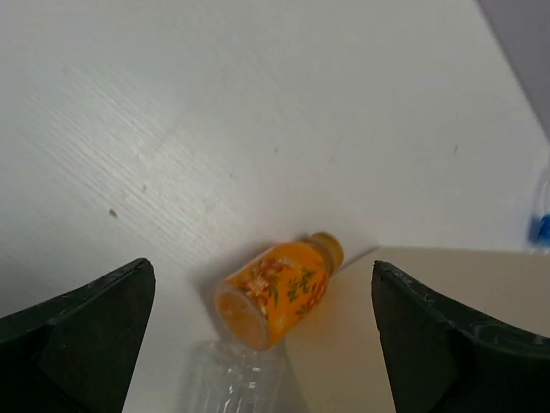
Prompt: please estimate depth for the orange bottle near 275,292
Use millimetres.
Response: 286

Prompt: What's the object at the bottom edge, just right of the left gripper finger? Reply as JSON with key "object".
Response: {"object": "clear plastic bottle"}

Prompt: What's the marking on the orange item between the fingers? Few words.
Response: dark green and red plant-like print

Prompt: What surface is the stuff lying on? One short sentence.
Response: It's lying on a flat white surface with a few small specks on it.

Prompt: For this image, is point 431,303 less than 200 mm away from the camera?
Response: Yes

Prompt: What's the z-distance of point 48,131 from the camera, in millimetres?
Response: 276

Prompt: distance camera point 53,331
Use millimetres.
Response: 82

